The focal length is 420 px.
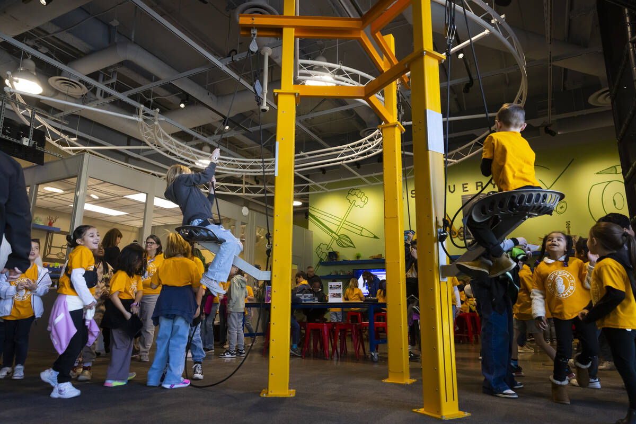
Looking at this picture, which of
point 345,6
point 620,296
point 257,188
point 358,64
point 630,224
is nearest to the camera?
point 620,296

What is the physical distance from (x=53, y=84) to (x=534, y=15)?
951cm

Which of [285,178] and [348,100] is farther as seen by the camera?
[348,100]

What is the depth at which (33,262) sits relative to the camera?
14.3 feet

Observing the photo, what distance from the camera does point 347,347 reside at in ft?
25.8

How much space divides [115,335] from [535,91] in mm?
11550

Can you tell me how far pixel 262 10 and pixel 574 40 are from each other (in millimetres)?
5956

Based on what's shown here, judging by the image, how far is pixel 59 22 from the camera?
25.3 ft

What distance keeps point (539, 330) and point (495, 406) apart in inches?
62.4

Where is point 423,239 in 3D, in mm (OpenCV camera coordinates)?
(709, 184, 2801)

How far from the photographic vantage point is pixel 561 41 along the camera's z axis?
761cm

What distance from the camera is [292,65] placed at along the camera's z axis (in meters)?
3.63

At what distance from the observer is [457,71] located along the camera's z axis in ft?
33.3

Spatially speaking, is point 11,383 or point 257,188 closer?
point 11,383

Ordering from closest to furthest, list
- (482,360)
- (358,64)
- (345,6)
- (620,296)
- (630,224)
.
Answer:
(620,296) < (482,360) < (630,224) < (345,6) < (358,64)

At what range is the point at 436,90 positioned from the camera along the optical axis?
9.92 ft

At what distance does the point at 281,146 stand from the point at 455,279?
11.8 feet

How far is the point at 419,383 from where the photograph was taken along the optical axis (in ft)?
12.0

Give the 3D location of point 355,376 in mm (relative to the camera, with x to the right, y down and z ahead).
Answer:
(380, 1672, 4223)

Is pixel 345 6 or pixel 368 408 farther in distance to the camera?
pixel 345 6

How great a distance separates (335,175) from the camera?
600 inches

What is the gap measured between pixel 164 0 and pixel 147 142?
3131 mm

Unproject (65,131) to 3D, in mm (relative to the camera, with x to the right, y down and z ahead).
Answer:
(-6461, -2054, 10633)
